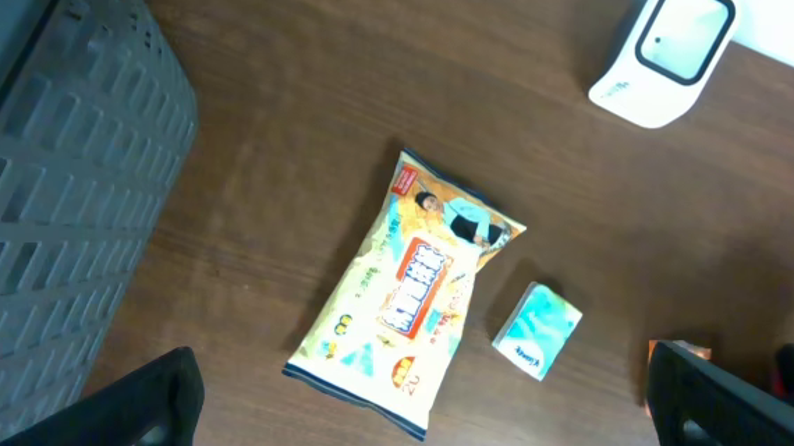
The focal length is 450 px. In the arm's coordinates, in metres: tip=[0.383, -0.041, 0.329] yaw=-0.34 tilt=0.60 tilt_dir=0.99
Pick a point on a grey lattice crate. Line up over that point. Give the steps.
Grey lattice crate: at (64, 140)
Spot straight below the gripper: (368, 291)
Error right in the picture ≈ -0.155 m
Error up in the picture ≈ 0.080 m
Picture right, in the arm's axes = (cos(yaw), sin(yaw)) = (cos(-0.34), sin(-0.34)) = (0.943, -0.333)
Picture up, in the arm's axes = (-sin(yaw), cos(yaw)) = (0.333, 0.943)
Move = error right × picture right + error up × picture up = -0.155 × (0.943, -0.333) + 0.080 × (0.333, 0.943) = (-0.120, 0.127) m
New position = tip + move = (0.383, -0.041) + (-0.120, 0.127) = (0.263, 0.086) m
Length of the move = √((-0.120)² + 0.127²) = 0.175 m
Lined up to begin with (within 0.02 m)? 0.175 ≥ 0.02, so no
